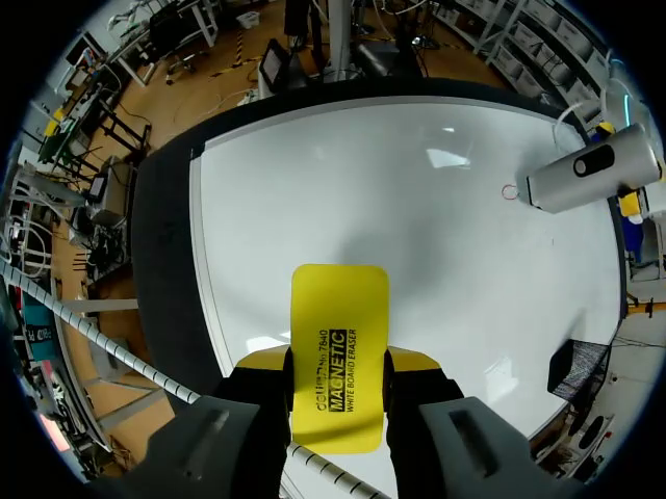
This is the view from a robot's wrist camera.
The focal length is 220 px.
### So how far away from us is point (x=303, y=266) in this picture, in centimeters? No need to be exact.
10 centimeters

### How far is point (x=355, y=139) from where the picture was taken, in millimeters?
215 millimeters

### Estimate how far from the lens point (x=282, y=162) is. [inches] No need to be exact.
8 inches

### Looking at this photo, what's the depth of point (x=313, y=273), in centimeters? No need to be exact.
10 centimeters

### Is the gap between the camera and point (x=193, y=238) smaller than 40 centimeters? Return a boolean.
True

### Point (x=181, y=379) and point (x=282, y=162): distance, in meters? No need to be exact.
0.28 meters

